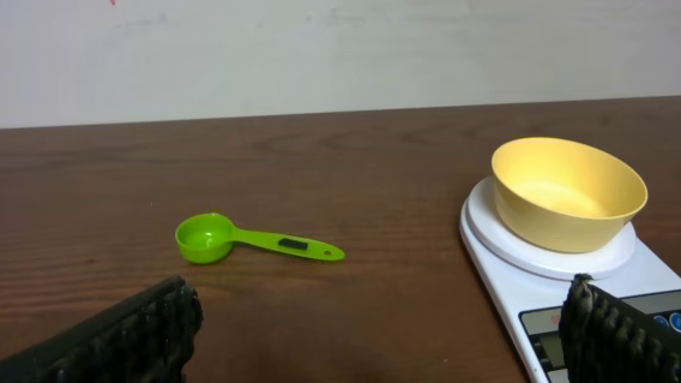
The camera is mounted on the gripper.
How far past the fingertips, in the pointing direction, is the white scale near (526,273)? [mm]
161 mm
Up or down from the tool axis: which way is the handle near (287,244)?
down
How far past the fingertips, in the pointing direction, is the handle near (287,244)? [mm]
199 mm
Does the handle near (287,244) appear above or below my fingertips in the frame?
above
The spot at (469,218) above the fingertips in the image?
yes
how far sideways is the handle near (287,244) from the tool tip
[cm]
left 8.3 cm
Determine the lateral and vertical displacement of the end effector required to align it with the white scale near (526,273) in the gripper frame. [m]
right 0.109 m, down 0.131 m
